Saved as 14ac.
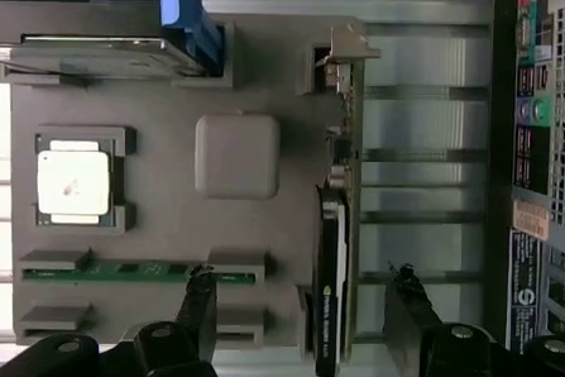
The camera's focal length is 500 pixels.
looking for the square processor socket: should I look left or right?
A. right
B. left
B. left
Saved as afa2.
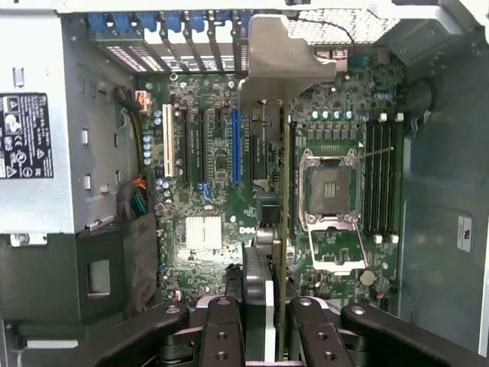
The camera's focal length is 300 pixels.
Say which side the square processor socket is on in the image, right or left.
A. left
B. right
B. right
